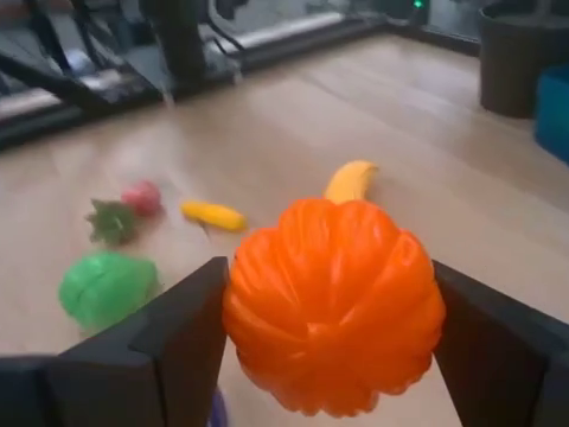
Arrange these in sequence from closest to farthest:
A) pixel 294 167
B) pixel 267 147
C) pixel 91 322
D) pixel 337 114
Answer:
pixel 91 322 < pixel 294 167 < pixel 267 147 < pixel 337 114

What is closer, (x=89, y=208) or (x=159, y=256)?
(x=159, y=256)

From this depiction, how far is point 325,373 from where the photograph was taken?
0.250ft

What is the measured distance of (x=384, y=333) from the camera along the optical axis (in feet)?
0.249

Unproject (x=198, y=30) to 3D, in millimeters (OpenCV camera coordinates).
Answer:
(-120, -256, 537)

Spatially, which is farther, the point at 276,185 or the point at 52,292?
the point at 276,185

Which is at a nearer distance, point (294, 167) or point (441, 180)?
point (441, 180)

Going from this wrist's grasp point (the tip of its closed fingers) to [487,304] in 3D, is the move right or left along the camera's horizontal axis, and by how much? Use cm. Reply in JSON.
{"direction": "right", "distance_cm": 2.6}

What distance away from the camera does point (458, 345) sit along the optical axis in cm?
8.2

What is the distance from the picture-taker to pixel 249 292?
0.080 m

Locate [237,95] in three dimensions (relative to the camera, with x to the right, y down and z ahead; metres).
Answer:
(-0.066, -0.167, 0.543)

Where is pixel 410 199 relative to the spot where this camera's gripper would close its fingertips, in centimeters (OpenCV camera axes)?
(9.7, -3.0, 22.4)

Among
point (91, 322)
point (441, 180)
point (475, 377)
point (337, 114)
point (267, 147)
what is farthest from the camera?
point (337, 114)

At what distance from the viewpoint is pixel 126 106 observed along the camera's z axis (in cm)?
52.8

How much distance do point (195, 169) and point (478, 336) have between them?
1.191ft

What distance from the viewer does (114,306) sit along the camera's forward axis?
241 millimetres

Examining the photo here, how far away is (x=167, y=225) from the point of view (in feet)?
1.111

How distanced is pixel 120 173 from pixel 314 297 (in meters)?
0.389

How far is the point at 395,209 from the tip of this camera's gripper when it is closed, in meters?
0.233

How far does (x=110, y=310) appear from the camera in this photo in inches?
9.46

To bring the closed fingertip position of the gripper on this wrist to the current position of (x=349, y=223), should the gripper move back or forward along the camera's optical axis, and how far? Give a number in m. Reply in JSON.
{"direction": "back", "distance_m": 0.024}

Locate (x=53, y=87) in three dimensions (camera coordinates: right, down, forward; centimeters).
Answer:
(-28.4, -15.6, 47.6)

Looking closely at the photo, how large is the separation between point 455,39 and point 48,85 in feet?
1.918

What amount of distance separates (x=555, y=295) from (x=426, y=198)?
12.2cm

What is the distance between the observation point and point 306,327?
0.075 meters

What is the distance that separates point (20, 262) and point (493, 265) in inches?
14.67

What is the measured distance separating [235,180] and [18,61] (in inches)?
11.93
